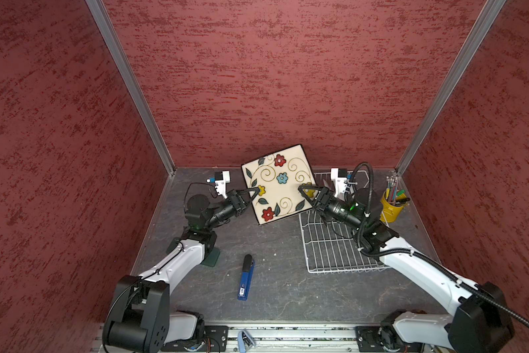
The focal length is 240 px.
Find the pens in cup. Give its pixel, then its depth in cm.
(394, 196), 99.9 cm
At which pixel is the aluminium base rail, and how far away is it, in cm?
(247, 347), 73.2 cm
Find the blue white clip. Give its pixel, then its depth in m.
(245, 341), 0.730 m
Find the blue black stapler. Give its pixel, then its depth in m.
(247, 268), 0.855 m
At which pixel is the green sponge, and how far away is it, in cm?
(212, 263), 90.5 cm
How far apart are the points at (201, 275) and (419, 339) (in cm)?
69.2
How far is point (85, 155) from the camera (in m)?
0.71
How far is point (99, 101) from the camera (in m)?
0.77
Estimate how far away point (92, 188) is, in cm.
73.6
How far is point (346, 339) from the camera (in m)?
0.77
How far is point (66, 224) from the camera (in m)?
0.64
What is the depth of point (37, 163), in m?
0.56
